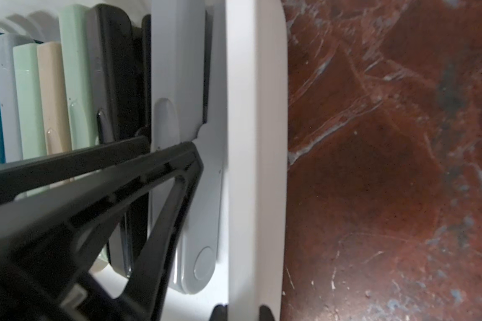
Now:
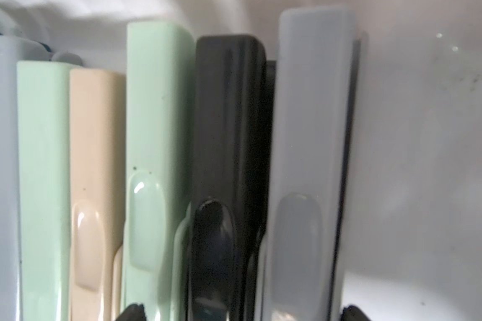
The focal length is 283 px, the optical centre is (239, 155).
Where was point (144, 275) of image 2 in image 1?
hidden
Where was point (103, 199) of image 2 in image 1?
[58, 124]
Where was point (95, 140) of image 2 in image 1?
[51, 87]
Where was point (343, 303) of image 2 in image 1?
[212, 185]
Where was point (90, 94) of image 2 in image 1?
[46, 59]
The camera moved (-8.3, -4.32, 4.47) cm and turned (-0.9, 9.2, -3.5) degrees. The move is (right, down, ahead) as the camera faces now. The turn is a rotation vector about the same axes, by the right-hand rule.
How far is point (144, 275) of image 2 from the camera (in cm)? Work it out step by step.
Same point in image 1: hidden, so can't triangulate
Depth by eye ≈ 10.4 cm
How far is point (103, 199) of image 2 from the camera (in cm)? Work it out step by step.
Same point in image 1: (58, 124)
Lens distortion: small
With the camera's turn undone = (58, 124) rotated by (0.9, -9.2, 3.5) degrees = (-12, 101)
Parallax in x = -12 − 103 = -115 px
Pixels from centre = -12 − 239 = -251 px
Depth = (focal length × move right − pixels from centre × move ahead) ÷ parallax = (283 × (-8.3) − (-251) × 4.47) ÷ (-115) = (-2348.9 − (-1121.97)) ÷ (-115) = -1226.93 ÷ (-115) = 10.7 cm
